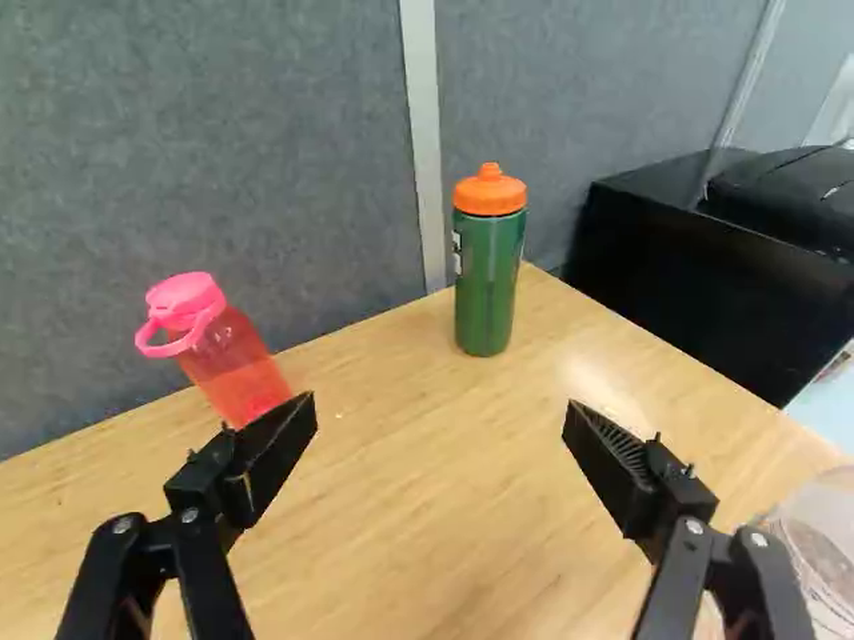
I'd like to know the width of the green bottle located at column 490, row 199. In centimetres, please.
Looks like 6.8 cm.
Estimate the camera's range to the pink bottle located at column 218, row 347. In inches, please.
10.4 in, roughly.
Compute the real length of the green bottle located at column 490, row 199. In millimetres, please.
Around 216 mm, longest side.
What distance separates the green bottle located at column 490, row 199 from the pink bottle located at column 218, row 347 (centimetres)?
They're about 26.6 cm apart.
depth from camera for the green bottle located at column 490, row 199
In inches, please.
I'd estimate 11.2 in.
